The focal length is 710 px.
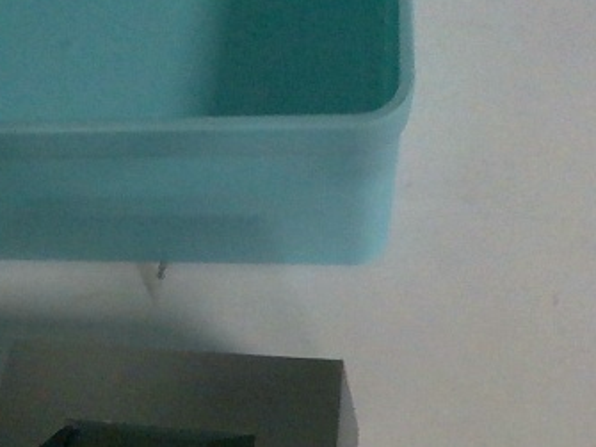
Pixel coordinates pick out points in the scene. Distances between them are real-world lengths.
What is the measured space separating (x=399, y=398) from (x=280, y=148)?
107mm

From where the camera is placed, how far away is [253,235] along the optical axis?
0.250 metres

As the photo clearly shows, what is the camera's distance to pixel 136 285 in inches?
11.23

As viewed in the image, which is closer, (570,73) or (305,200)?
(305,200)

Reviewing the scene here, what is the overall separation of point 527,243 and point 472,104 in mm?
69

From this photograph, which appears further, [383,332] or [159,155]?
[383,332]

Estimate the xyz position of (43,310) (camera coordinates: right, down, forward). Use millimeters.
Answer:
(-104, 36, 286)

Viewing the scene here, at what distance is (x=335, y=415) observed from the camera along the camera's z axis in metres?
0.168

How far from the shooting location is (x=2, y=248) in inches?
11.03

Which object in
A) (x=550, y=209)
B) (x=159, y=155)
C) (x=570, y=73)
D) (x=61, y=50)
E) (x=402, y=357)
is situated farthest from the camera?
(x=61, y=50)

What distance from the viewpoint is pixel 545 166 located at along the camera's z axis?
28.7 cm

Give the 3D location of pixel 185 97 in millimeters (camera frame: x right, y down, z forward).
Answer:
(-51, -57, 326)

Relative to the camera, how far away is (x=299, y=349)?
0.862 feet

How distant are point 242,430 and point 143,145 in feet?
0.271

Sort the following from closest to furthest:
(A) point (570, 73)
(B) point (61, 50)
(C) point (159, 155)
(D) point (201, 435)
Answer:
1. (D) point (201, 435)
2. (C) point (159, 155)
3. (A) point (570, 73)
4. (B) point (61, 50)

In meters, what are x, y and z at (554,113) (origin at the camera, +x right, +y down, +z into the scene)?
(0.106, -0.045, 0.299)

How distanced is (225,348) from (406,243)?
81 millimetres

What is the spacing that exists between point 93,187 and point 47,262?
0.285 feet

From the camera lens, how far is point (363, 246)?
0.838 ft

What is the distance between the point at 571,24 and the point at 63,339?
257 mm

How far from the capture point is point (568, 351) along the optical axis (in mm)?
249

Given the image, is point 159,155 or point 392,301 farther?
point 392,301

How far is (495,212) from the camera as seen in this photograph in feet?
0.918
